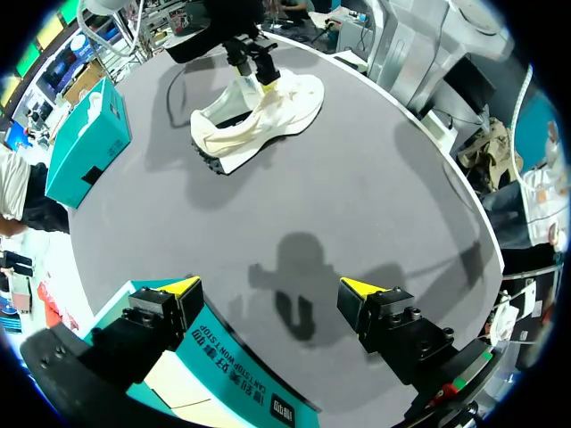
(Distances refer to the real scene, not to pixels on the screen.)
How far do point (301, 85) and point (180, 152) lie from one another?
278 millimetres

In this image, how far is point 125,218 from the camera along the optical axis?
0.31 metres

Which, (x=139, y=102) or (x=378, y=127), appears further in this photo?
(x=139, y=102)

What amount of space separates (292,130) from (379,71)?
0.61 m

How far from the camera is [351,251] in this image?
28.5cm

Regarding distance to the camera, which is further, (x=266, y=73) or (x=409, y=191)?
(x=409, y=191)

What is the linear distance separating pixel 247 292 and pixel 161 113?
1.604ft

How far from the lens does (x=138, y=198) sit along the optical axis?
32.2cm

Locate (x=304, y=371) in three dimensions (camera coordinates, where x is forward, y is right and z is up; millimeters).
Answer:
(233, 43, -265)

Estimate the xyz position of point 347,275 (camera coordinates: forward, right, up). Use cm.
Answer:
(27.5, 10.8, -9.8)

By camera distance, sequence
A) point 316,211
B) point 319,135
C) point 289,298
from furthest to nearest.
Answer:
point 319,135 > point 316,211 > point 289,298

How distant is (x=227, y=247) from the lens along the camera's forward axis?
29.3 cm

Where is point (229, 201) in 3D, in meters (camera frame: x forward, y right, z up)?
(0.313, -0.084, 0.021)

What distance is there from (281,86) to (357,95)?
0.24 meters

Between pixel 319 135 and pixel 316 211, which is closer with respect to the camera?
pixel 316 211

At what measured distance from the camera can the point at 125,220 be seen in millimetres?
310

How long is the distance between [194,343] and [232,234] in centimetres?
17.9

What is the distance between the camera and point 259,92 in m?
0.27

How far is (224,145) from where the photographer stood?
0.27m

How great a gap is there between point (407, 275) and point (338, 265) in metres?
0.14

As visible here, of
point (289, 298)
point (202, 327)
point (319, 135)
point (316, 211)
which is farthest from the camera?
point (319, 135)

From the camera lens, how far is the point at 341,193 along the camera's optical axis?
0.31m

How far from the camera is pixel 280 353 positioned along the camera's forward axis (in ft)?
0.80
